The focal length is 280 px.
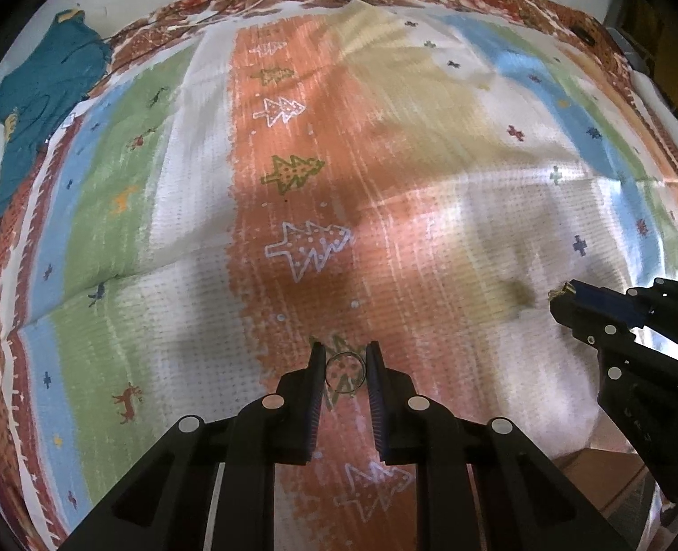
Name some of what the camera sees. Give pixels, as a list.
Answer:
- face-on ring [344,373]

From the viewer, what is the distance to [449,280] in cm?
14.5

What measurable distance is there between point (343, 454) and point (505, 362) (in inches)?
3.95

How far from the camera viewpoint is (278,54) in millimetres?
224

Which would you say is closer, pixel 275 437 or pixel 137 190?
pixel 275 437

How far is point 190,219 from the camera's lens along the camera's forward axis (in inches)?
6.31

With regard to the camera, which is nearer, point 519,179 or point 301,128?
point 519,179

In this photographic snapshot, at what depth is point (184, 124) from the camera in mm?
194

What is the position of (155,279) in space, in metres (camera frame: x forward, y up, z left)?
(0.131, -0.001, 0.104)

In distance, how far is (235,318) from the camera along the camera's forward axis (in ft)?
0.45

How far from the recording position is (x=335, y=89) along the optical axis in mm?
198

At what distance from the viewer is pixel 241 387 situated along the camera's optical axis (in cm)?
12.5

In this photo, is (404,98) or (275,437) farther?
(404,98)

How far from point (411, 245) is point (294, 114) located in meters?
0.14

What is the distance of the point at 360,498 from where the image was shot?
10.5 centimetres

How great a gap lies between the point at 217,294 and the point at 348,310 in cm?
7.0

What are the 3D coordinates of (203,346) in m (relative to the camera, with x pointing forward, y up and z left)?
(0.131, -0.038, 0.073)

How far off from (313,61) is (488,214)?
0.745 feet
